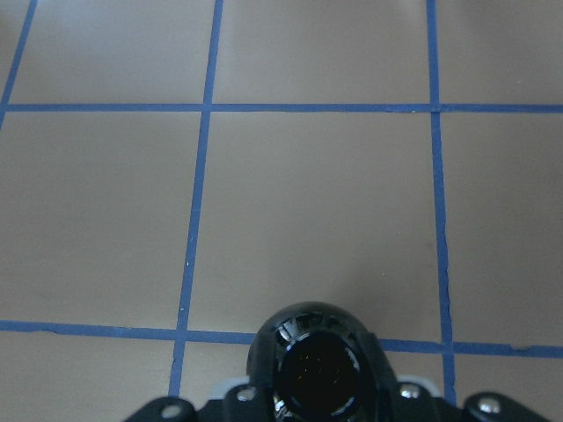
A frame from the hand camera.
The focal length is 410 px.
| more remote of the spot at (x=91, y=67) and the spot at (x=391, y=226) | The spot at (x=91, y=67). |
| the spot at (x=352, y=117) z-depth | 43 centimetres. |
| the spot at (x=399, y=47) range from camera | 45 centimetres. |
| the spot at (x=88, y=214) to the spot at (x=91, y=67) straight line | 18 centimetres. |
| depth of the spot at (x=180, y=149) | 43 centimetres. |
